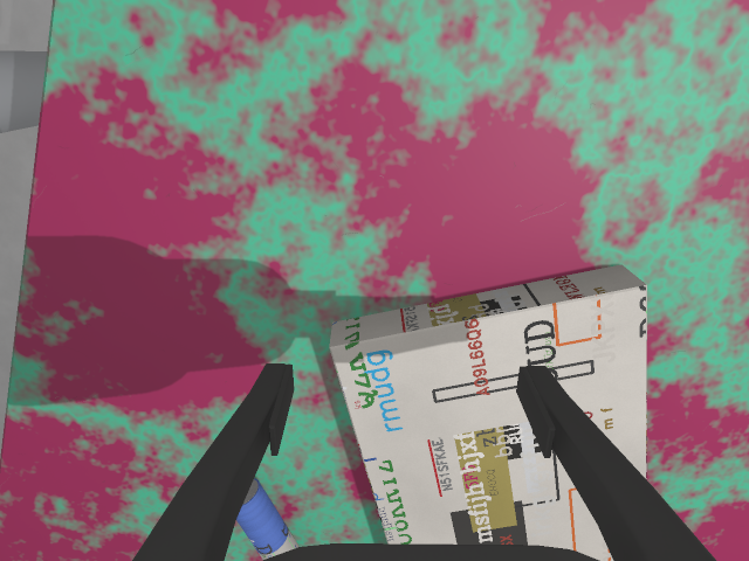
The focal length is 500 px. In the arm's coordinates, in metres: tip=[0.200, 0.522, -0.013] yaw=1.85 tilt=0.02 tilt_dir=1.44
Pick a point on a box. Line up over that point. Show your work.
Box: at (469, 413)
Spot straight below the gripper: (396, 300)
Error right in the picture ≈ 0.036 m
Error up in the picture ≈ -0.050 m
Picture right, in the arm's axes = (cos(yaw), sin(yaw)) = (cos(1.85), sin(1.85)) = (-0.276, 0.961)
Picture up, in the arm's axes = (-sin(yaw), cos(yaw)) = (-0.961, -0.276)
Move = error right * picture right + error up * picture up = 0.036 * (-0.276, 0.961) + (-0.050) * (-0.961, -0.276) = (0.038, 0.048) m
Goal = tip + move = (0.200, 0.522) + (0.038, 0.048) = (0.238, 0.570) m
Length of the move = sqrt(0.038^2 + 0.048^2) = 0.061 m
Lined up before the move (within 0.02 m)? 0.061 >= 0.02, so no
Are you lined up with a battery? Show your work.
Battery: at (265, 524)
Spot straight below the gripper: (396, 300)
Error right in the picture ≈ -0.072 m
Error up in the picture ≈ -0.132 m
Picture right, in the arm's axes = (cos(yaw), sin(yaw)) = (cos(1.85), sin(1.85)) = (-0.276, 0.961)
Picture up, in the arm's axes = (-sin(yaw), cos(yaw)) = (-0.961, -0.276)
Move = error right * picture right + error up * picture up = -0.072 * (-0.276, 0.961) + (-0.132) * (-0.961, -0.276) = (0.147, -0.033) m
Goal = tip + move = (0.200, 0.522) + (0.147, -0.033) = (0.347, 0.489) m
Length of the move = sqrt(0.147^2 + (-0.033)^2) = 0.151 m
Lined up (within 0.02 m)? 0.151 >= 0.02, so no
